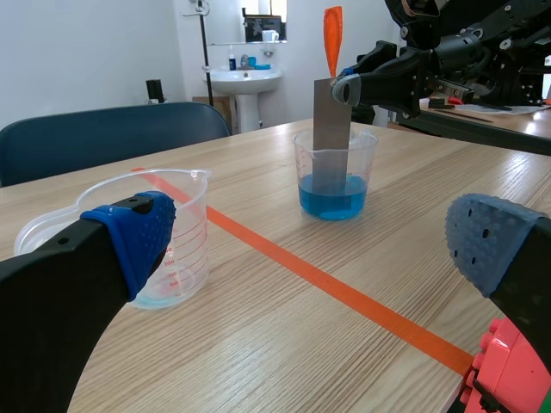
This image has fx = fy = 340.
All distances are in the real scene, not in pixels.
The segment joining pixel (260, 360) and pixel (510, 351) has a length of 13.8 centimeters.
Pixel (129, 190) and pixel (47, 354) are 22.7 centimeters apart.
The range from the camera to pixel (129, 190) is 27.2 centimeters.
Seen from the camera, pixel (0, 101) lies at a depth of 169.5 centimeters.
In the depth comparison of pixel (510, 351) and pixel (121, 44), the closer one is pixel (510, 351).
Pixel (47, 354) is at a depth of 6.4 centimeters.
